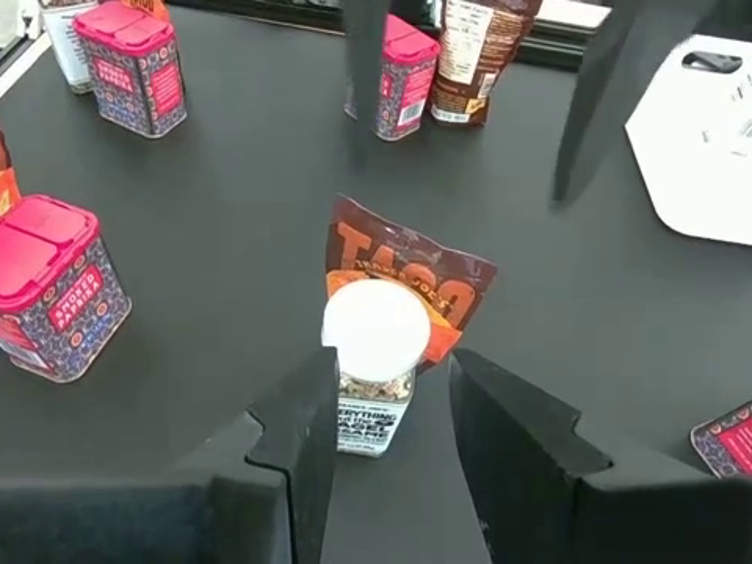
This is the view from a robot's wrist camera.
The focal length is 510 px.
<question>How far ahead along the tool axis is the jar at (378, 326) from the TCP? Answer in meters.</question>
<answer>approximately 0.095 m</answer>
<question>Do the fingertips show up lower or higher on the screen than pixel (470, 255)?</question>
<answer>lower</answer>
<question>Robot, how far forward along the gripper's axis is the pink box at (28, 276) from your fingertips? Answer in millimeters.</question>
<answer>approximately 126 mm</answer>
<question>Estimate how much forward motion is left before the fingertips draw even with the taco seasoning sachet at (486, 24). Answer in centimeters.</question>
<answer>approximately 36.4 cm</answer>
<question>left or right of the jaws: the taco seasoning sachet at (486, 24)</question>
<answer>right</answer>
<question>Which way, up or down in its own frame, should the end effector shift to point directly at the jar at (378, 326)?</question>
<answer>down</answer>
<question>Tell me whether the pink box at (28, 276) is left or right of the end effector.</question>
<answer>left</answer>
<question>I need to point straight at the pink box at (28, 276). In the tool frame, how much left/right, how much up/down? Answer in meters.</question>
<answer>0.160 m left, 0.024 m down</answer>
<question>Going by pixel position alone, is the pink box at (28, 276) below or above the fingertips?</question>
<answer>above</answer>
